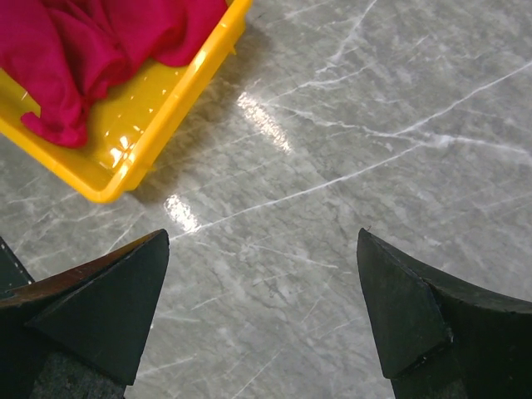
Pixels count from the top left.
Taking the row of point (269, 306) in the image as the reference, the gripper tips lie above it.
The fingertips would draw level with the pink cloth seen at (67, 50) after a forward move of 23.7 cm.
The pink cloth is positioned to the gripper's left.
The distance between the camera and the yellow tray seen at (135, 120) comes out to 35.9 cm.
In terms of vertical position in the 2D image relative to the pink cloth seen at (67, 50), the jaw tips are further down.
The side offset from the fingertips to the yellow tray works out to 14.7 cm left.
